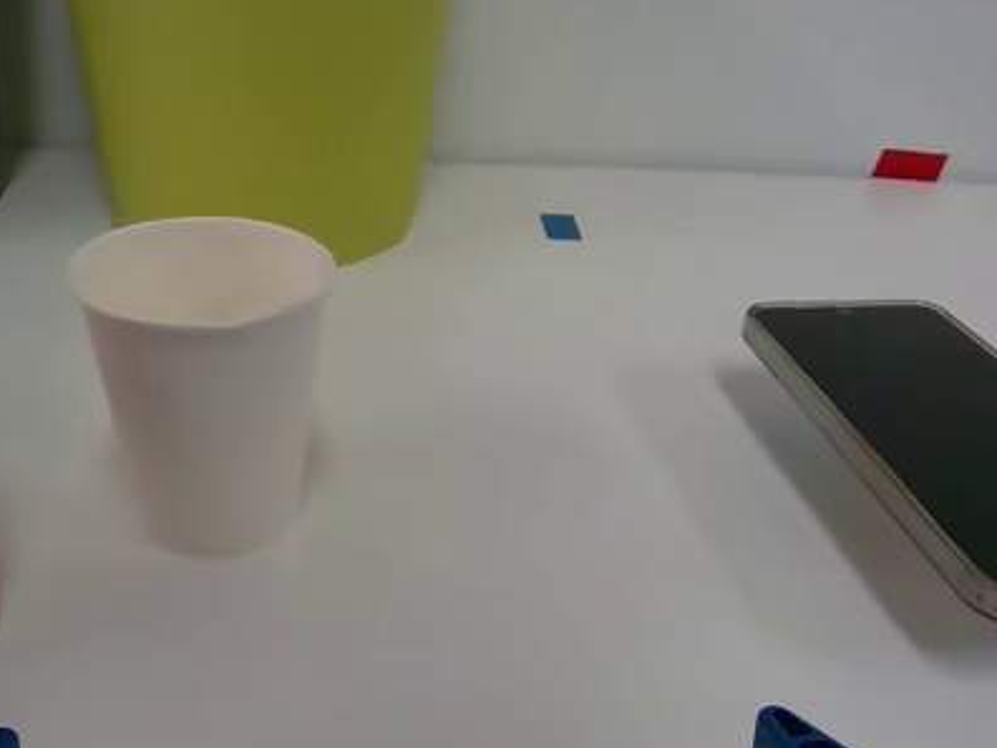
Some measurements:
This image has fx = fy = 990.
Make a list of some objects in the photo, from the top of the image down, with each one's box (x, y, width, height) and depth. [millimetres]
1. white paper cup: [68, 217, 267, 337]; 241 mm
2. black smartphone: [743, 302, 254, 315]; 321 mm

